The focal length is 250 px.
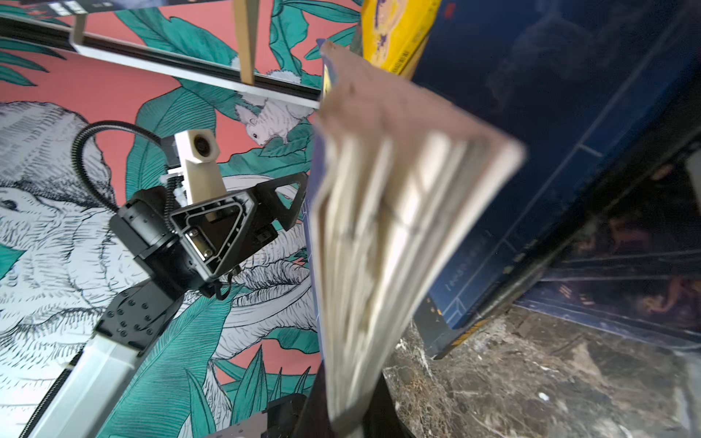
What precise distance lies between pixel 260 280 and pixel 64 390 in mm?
415

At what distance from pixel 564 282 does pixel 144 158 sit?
0.840 m

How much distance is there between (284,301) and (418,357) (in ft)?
1.596

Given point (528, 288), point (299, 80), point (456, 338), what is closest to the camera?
point (528, 288)

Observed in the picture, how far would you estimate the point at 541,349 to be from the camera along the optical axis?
15.6 centimetres

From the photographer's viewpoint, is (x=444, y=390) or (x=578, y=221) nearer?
(x=578, y=221)

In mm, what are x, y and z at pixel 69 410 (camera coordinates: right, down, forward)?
(-309, 193, 272)

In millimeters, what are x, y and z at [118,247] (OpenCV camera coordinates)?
(-548, 50, 587)

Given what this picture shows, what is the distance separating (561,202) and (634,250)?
1.27 inches

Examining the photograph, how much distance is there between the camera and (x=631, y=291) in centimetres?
11.0

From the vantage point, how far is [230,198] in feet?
0.681

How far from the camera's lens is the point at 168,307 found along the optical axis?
291 mm

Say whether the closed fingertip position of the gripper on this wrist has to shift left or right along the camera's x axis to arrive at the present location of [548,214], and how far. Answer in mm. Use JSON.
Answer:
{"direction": "right", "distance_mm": 92}

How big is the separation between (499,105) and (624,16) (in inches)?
1.89

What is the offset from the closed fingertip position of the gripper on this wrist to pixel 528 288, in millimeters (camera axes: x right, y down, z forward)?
(112, -14, 57)

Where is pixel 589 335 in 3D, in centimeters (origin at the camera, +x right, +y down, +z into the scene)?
(13.3, 5.6, 13.4)

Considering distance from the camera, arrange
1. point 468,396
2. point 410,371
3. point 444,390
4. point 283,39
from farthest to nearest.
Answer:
point 283,39 > point 410,371 > point 444,390 > point 468,396

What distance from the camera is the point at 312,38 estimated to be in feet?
2.070

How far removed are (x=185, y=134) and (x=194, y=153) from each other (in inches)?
0.70

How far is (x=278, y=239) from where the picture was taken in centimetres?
70.7

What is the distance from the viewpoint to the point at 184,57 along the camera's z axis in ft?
2.256

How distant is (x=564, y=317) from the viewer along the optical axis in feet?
0.440

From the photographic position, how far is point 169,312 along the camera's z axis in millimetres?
297

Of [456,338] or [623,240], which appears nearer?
[623,240]

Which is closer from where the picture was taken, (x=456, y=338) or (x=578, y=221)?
(x=578, y=221)

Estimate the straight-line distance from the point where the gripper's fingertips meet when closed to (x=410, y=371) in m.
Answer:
0.239

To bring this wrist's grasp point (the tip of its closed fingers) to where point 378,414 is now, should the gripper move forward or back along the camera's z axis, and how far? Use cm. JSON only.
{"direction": "back", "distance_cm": 3.0}
